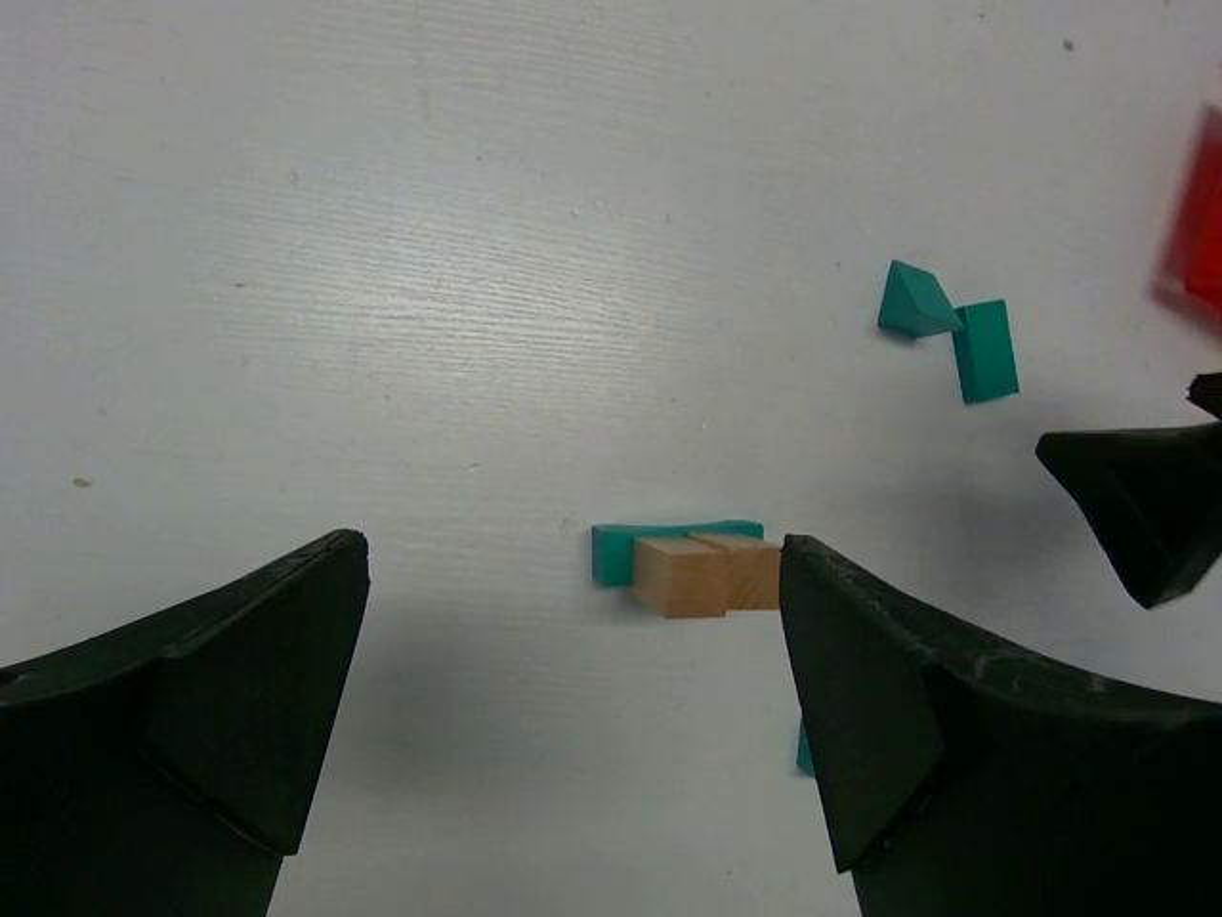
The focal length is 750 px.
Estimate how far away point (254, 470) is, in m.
0.315
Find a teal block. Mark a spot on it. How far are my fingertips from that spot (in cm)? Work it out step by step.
Where the fingertips would meet: at (569, 550), depth: about 14.9 cm
Teal block: at (919, 310), depth: about 35.1 cm
Ahead = object depth - fingertip depth = 35.1 - 14.9 = 20.2 cm
Right of the fingertips: about 15.7 cm
Down from the fingertips: about -9.0 cm
Distance = sqrt(ahead^2 + right^2 + down^2) = sqrt(20.2^2 + 15.7^2 + (-9.0)^2) = 27.1 cm
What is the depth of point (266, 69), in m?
0.313
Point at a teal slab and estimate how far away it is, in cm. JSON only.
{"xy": [613, 539], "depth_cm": 32.7}
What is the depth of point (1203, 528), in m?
0.242
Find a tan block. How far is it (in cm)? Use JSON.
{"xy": [680, 577], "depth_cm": 28.0}
